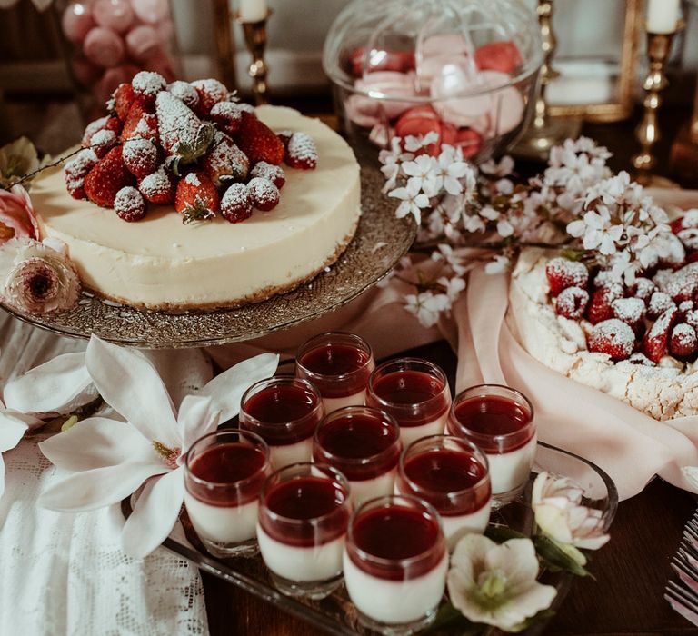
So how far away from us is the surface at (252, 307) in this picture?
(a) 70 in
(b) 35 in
(b)
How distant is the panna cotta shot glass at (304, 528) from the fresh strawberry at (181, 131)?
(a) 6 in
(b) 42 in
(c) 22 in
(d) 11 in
(d)
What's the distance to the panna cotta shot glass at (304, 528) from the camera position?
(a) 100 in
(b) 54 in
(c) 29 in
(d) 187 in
(c)
